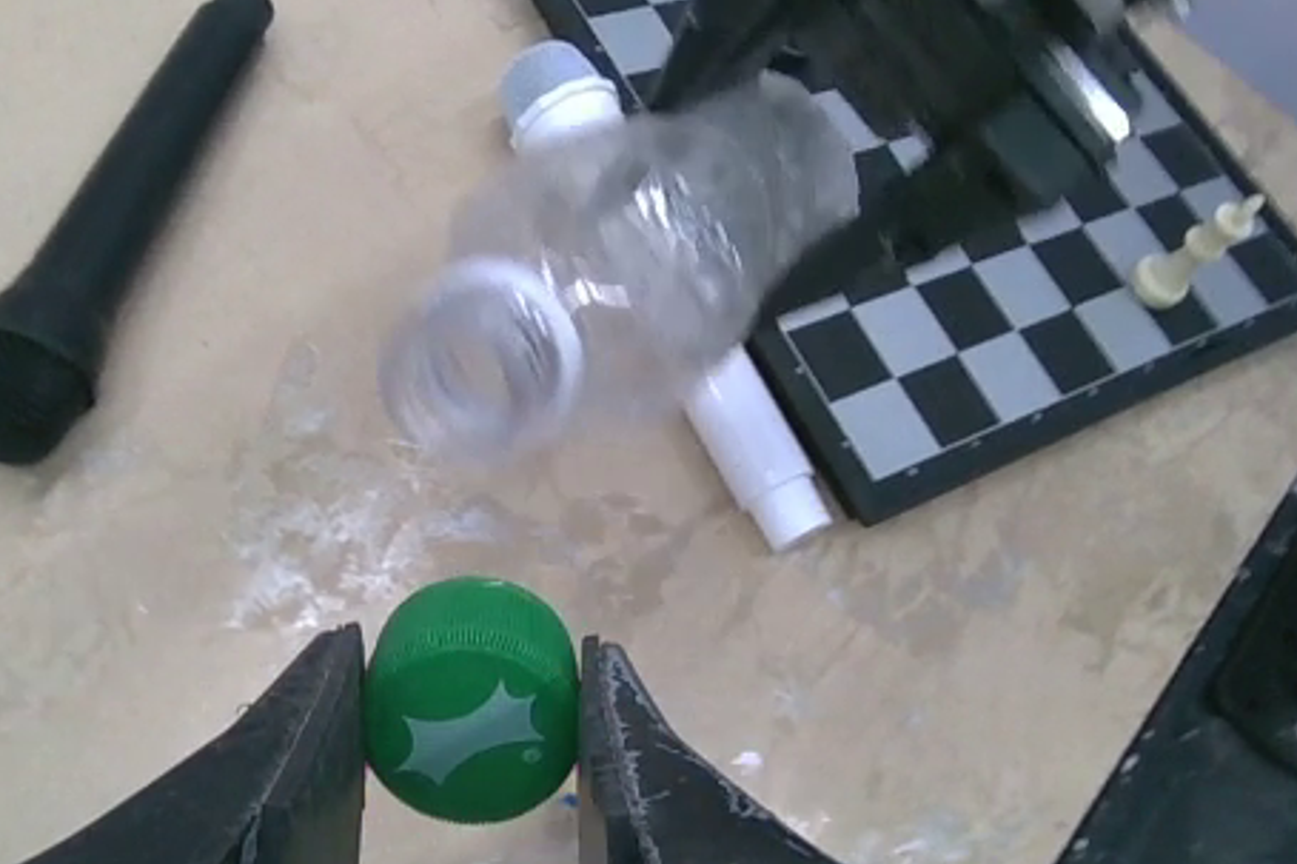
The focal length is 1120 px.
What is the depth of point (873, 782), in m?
0.405
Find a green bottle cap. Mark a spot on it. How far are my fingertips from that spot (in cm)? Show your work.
Where the fingertips would meet: at (469, 660), depth ≈ 14.8 cm
Green bottle cap: at (471, 674), depth ≈ 13.3 cm
Ahead = object depth - fingertip depth = 13.3 - 14.8 = -1.5 cm
Right of the fingertips ≈ 0.1 cm
Down from the fingertips ≈ -0.1 cm
Straight-line distance = √(ahead² + right² + down²) = √((-1.5)² + 0.1² + (-0.1)²) = 1.5 cm
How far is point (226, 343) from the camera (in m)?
0.423
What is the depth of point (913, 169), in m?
0.236
